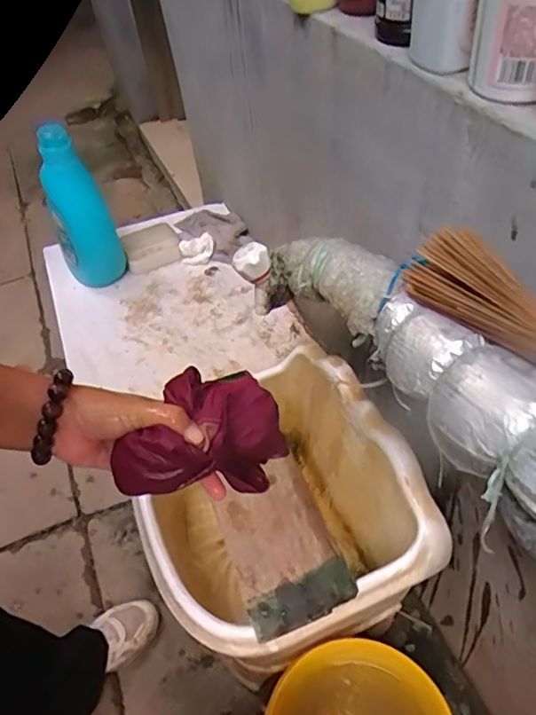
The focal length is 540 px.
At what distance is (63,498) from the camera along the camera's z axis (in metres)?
1.253

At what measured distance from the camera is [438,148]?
47.2 centimetres

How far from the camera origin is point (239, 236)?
3.977 ft

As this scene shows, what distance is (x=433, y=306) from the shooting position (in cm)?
47.0

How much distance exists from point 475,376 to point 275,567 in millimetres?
385

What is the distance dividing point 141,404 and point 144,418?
0.037 ft

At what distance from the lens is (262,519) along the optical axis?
2.341ft

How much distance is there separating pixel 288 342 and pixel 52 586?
71.1 cm

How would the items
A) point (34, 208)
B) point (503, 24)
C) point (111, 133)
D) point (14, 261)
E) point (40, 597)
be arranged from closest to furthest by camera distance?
point (503, 24) < point (40, 597) < point (14, 261) < point (34, 208) < point (111, 133)

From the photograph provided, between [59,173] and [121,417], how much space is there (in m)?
0.773

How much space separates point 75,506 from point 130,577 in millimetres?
229

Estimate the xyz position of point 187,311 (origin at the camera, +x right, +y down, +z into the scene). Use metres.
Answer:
(-0.164, -0.094, 1.107)

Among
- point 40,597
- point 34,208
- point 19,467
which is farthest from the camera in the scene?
point 34,208

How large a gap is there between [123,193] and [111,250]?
1.293 m

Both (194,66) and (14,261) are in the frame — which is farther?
(14,261)

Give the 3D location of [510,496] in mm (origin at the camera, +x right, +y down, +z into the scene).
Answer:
(172, 98, 382)

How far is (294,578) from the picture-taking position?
2.172 feet

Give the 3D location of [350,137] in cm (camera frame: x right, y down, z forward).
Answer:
(9.5, -25.0, 61.6)

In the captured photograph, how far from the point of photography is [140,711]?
96.2 centimetres

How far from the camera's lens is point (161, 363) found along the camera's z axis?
101.9cm

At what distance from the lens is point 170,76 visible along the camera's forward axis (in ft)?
7.506

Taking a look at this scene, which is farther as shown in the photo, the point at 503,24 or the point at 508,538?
the point at 508,538

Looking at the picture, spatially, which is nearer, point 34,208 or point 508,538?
point 508,538
